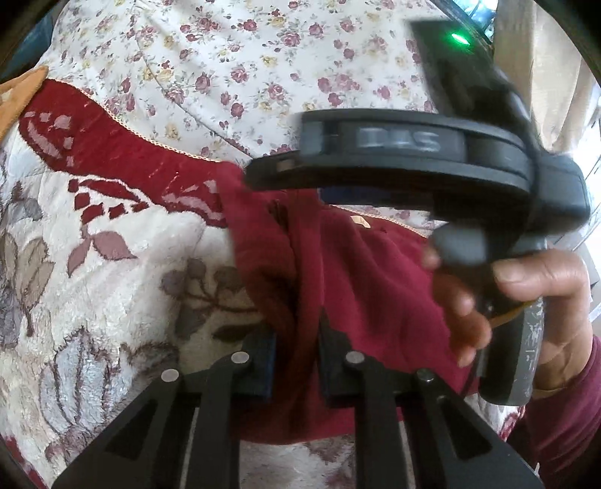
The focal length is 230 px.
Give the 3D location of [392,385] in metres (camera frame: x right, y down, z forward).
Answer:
(0.034, 0.047, 0.067)

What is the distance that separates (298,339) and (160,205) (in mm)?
205

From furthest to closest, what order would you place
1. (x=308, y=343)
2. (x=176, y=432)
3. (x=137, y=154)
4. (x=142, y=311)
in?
1. (x=137, y=154)
2. (x=142, y=311)
3. (x=308, y=343)
4. (x=176, y=432)

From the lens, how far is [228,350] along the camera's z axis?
0.478ft

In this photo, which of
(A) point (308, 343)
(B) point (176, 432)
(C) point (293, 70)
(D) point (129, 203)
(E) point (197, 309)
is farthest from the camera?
(C) point (293, 70)

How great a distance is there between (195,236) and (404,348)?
0.212 m

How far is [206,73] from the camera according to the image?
9.40 inches

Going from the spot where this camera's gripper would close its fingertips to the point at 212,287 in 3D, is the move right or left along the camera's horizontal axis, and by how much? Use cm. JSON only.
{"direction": "left", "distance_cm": 6.7}

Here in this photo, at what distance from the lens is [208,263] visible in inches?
7.35

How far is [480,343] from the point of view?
8.3 centimetres

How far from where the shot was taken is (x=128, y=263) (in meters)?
0.155

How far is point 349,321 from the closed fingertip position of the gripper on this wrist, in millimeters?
58

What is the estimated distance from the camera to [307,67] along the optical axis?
275 millimetres

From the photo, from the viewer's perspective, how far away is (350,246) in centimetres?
20.9

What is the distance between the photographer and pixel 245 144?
301 mm

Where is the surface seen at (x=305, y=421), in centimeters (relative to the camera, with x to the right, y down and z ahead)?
(0.5, 9.8, 10.9)

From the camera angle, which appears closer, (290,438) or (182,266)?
(290,438)

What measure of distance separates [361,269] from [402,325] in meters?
0.064

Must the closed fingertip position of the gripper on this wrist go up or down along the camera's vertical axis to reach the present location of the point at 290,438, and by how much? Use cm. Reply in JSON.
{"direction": "down", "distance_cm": 7.6}

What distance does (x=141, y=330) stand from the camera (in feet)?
0.390

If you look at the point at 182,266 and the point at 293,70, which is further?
the point at 293,70

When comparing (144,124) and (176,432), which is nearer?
(176,432)

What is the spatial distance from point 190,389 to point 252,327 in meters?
0.102

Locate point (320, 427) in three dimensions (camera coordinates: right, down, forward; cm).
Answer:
(1.4, 10.6, 10.9)

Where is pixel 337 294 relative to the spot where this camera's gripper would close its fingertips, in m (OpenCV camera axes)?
(0.031, -0.002, 0.048)

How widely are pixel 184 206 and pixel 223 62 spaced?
0.236m

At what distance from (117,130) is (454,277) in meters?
0.397
